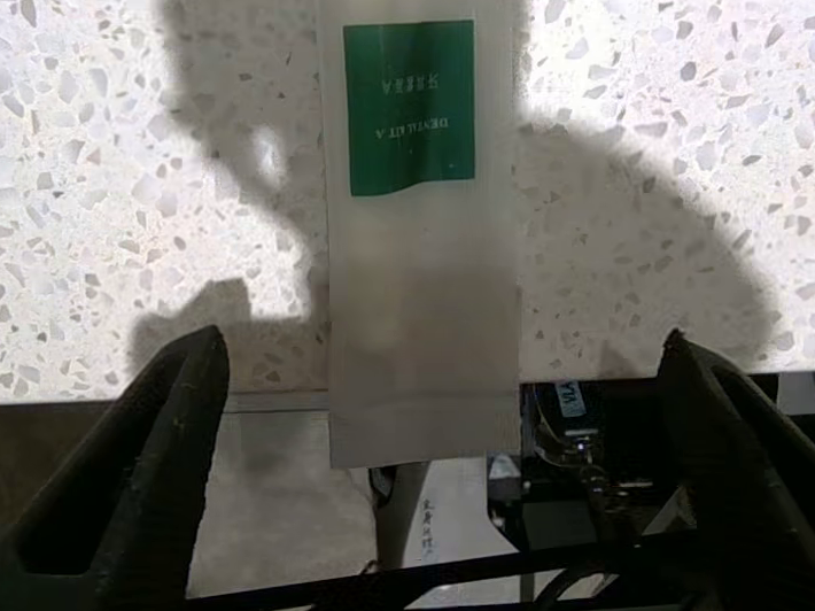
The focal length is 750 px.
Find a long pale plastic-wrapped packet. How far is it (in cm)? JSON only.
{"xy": [412, 25], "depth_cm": 13.7}
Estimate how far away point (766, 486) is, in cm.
9.1
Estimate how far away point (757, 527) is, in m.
0.092
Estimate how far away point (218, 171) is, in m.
0.147
